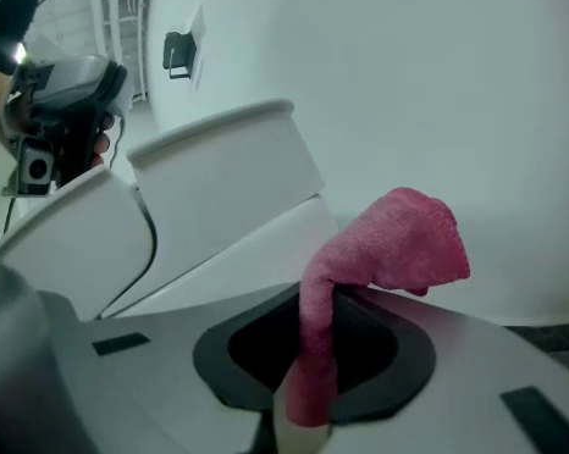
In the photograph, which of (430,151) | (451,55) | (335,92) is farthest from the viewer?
(335,92)

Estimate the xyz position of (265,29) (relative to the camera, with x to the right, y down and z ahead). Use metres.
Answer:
(-0.051, -0.339, 0.219)

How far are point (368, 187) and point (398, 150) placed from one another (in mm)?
74

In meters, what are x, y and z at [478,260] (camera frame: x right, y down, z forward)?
(0.251, 0.058, 0.168)

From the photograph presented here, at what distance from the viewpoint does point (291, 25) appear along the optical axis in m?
0.18

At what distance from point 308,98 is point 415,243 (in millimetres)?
264

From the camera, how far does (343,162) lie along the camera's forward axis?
260 mm

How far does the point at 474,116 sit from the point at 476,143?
2.9 cm

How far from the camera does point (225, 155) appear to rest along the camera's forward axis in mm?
114

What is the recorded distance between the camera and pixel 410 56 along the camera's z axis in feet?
0.37

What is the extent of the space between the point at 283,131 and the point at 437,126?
0.17 metres

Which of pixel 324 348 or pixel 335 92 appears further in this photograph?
pixel 335 92

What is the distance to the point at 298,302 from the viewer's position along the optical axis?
10.2cm

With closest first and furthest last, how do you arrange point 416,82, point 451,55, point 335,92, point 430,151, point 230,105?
point 451,55 → point 416,82 → point 430,151 → point 335,92 → point 230,105

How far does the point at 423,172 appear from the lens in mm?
176

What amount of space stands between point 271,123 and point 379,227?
100 millimetres

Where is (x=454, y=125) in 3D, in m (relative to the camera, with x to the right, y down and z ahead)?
(0.173, -0.100, 0.121)

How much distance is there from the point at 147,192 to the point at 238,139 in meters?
0.06

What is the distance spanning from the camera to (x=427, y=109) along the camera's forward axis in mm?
134

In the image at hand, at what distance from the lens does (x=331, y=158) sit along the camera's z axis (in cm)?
27.3

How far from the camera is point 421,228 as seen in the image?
81mm

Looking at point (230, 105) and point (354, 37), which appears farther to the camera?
point (230, 105)

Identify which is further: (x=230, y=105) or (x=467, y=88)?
(x=230, y=105)
